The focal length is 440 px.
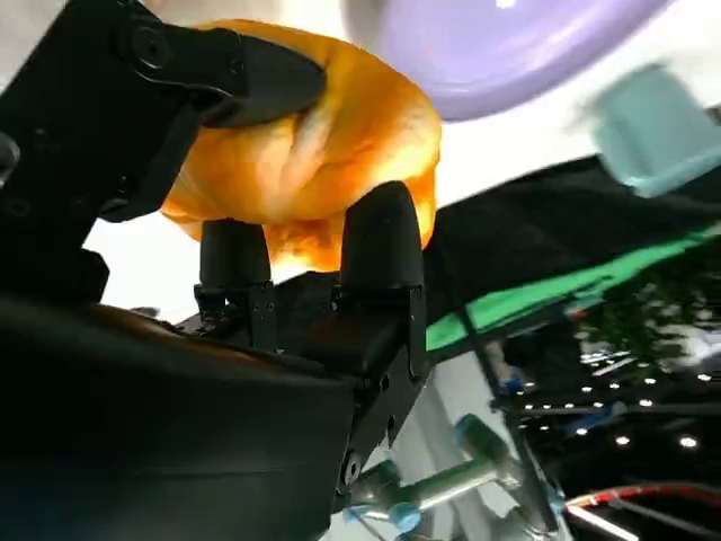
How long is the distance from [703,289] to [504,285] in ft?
13.12

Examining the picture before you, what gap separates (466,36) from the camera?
25.2 cm

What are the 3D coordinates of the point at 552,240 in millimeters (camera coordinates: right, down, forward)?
(386, -69, 886)

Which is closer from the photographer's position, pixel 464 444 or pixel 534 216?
pixel 534 216

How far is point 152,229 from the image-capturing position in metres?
0.34

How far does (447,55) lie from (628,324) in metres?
4.63

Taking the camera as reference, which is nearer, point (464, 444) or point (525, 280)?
point (525, 280)

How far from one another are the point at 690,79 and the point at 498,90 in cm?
29.2

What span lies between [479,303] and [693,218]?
485mm

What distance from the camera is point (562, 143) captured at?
1.571ft

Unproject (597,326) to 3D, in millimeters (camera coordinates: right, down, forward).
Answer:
(2255, 490, 4184)

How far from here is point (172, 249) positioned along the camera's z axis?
37.8 centimetres

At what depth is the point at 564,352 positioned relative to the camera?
378.0 cm

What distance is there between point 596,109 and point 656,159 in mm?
83

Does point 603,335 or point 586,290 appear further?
point 603,335

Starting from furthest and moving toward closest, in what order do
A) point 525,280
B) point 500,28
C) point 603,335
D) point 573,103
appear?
point 603,335 > point 525,280 > point 573,103 > point 500,28

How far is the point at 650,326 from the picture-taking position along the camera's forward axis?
13.514 feet

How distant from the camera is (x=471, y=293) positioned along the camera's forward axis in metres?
0.85

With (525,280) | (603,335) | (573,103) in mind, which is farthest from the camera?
(603,335)

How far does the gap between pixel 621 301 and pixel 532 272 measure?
3.94m

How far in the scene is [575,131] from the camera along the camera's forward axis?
456 mm

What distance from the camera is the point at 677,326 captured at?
4052 millimetres

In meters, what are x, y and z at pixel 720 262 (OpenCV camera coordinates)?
(2.972, -0.107, 3.612)
